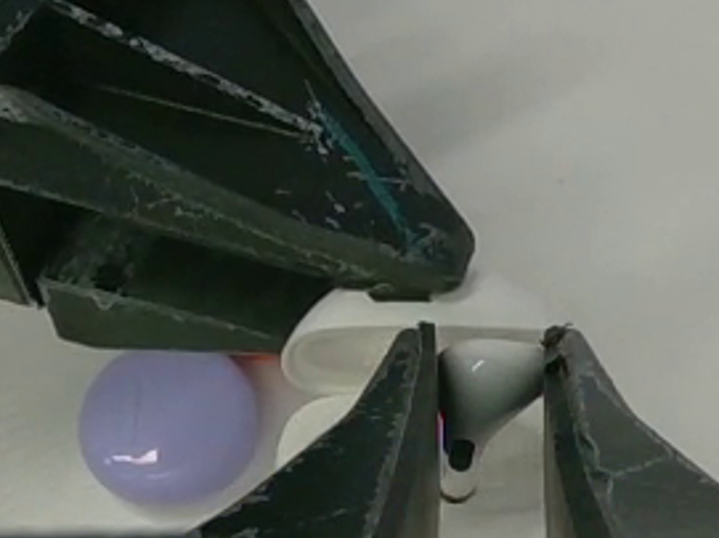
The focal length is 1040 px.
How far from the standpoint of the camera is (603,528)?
0.253 feet

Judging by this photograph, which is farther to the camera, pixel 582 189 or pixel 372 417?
pixel 582 189

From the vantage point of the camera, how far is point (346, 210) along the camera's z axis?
6.42 inches

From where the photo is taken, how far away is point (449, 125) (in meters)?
0.37

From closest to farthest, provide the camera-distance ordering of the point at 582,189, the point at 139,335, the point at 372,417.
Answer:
1. the point at 372,417
2. the point at 139,335
3. the point at 582,189

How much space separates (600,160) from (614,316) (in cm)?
6.2

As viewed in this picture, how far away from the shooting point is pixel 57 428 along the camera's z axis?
322 millimetres

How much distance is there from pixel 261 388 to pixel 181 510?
0.138 ft

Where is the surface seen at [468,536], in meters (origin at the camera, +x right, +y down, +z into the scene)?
(0.032, 0.077, 0.301)

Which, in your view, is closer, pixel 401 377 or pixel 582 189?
pixel 401 377

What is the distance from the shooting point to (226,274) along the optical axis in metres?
0.19

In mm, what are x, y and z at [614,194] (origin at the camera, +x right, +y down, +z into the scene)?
(89, -26, 353)

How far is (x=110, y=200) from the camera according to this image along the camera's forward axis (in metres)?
0.17

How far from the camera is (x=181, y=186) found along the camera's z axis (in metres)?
0.16

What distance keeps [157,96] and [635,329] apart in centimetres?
20.2

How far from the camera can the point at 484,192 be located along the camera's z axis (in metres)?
0.35

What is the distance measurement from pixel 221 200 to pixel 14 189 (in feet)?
0.14

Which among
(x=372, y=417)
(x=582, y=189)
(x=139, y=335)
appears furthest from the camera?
(x=582, y=189)

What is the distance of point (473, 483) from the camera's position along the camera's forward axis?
0.31m

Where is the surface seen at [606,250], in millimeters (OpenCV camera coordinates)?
(84, -6, 343)

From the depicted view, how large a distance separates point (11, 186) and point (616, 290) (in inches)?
8.48

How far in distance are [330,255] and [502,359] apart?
1.21 inches
